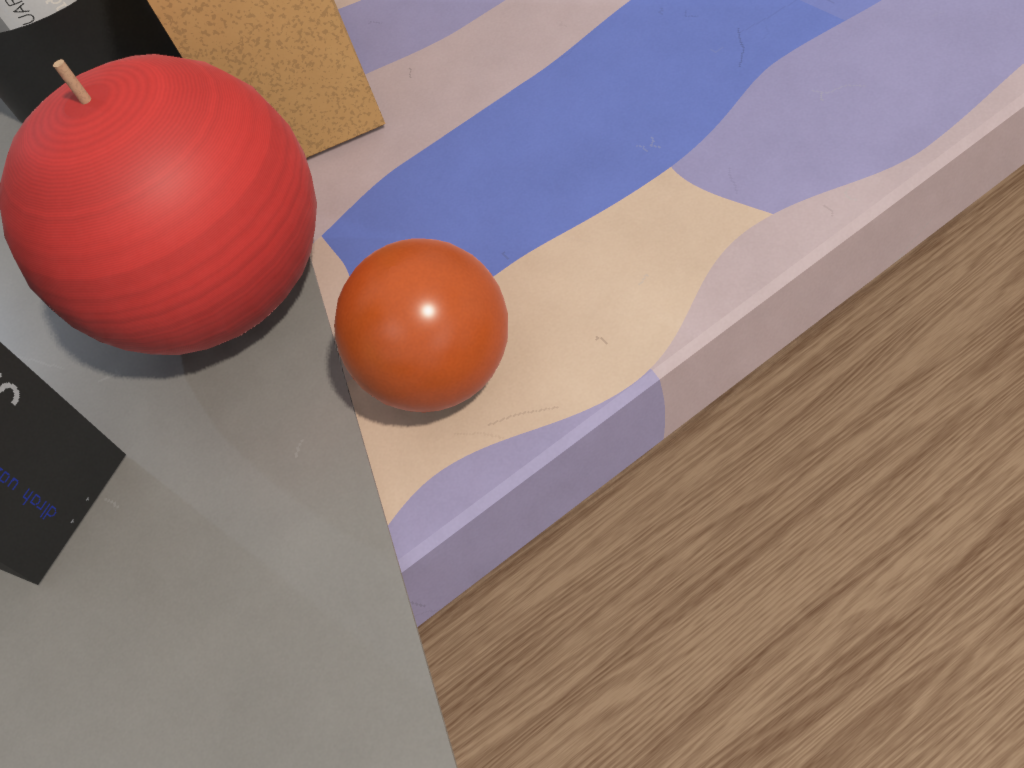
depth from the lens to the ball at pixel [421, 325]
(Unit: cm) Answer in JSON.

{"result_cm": 20.3}

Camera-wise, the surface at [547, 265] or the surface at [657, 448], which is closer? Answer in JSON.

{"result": "surface at [547, 265]"}

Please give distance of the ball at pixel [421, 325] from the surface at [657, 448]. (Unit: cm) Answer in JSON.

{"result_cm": 78.2}

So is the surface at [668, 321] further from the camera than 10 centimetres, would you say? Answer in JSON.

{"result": true}

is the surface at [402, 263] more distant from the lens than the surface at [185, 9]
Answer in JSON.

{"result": false}

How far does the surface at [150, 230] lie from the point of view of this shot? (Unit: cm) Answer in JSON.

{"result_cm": 21.0}

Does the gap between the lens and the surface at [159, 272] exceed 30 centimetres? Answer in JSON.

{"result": false}

